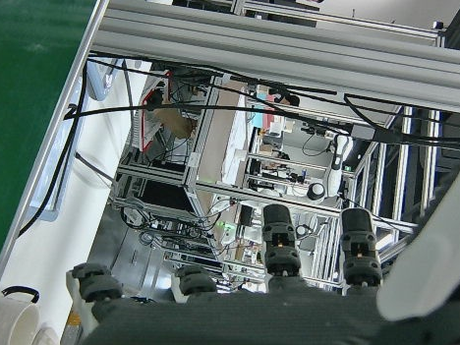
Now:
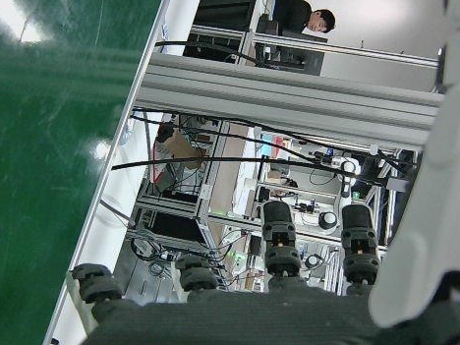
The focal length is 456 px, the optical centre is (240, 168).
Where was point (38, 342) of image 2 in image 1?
out of view
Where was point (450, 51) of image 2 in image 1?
moved
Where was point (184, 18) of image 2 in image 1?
out of view
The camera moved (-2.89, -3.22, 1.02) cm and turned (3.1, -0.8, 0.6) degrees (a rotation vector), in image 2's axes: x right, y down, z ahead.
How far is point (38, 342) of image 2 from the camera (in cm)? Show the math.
Same point in image 1: out of view, so can't triangulate
Depth by eye ≈ 26.8 cm
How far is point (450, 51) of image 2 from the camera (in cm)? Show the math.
Same point in image 1: it moved, so can't triangulate
Depth by eye ≈ 9.0 cm
